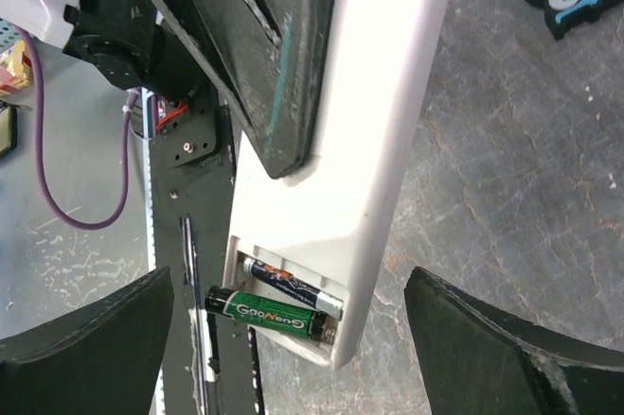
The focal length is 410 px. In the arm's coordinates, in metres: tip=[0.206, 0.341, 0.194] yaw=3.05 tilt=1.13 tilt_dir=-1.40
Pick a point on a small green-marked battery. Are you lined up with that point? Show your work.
Small green-marked battery: pixel (263, 312)
Where the gripper would land if lowered vertically: (289, 274)
Offset right in the image: about -0.002 m
Offset up in the image: about -0.013 m
Image right, in the arm's axes = (cos(yaw), sin(yaw)) = (cos(3.05), sin(3.05)) = (-0.996, 0.091)
Image up, in the arm's axes = (-sin(yaw), cos(yaw)) = (-0.091, -0.996)
Move = offset right * image right + offset up * image up = -0.002 * (-0.996, 0.091) + (-0.013) * (-0.091, -0.996) = (0.003, 0.013) m
Goal = tip + move = (0.206, 0.341) + (0.003, 0.013) = (0.209, 0.354) m
Length of the move = sqrt(0.003^2 + 0.013^2) = 0.013 m
Lined up (within 0.02 m)? 0.013 < 0.02, so yes
